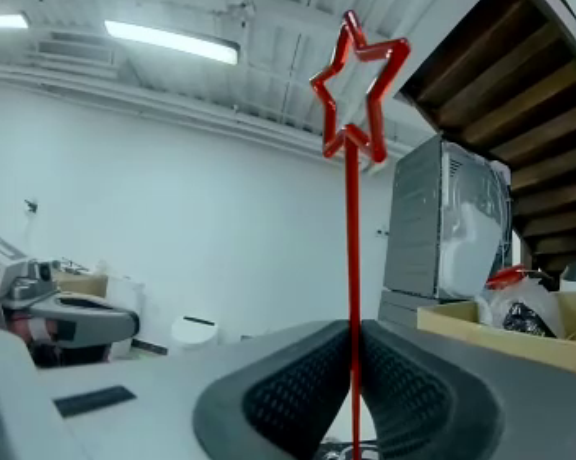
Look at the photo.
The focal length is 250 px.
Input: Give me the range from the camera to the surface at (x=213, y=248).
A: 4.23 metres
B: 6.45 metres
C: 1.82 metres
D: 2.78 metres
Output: D: 2.78 metres
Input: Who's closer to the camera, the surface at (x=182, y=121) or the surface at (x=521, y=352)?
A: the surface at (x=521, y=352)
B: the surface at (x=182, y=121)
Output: A: the surface at (x=521, y=352)
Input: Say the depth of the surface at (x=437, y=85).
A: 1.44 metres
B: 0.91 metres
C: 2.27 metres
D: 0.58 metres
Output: A: 1.44 metres
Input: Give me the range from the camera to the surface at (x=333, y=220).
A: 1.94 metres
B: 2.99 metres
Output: B: 2.99 metres
